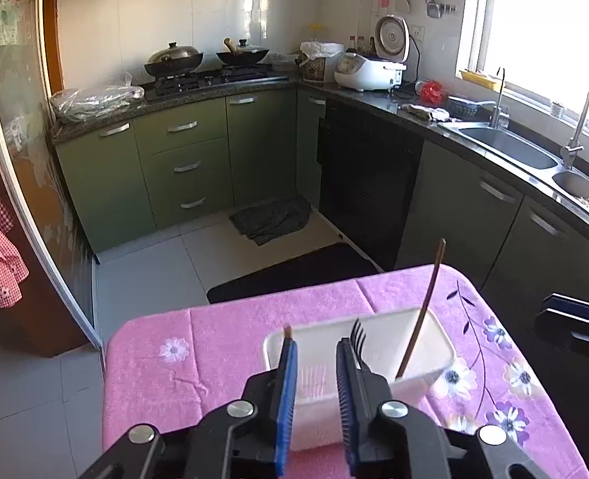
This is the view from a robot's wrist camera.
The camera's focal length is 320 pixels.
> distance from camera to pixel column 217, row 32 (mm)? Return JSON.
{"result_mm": 1671}
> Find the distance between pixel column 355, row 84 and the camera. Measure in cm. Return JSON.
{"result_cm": 133.4}
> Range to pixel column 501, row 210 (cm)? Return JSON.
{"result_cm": 78.7}
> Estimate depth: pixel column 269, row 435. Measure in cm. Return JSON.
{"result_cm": 7.0}
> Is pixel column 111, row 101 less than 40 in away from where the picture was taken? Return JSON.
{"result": false}
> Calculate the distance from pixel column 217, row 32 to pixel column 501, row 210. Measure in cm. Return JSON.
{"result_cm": 186.4}
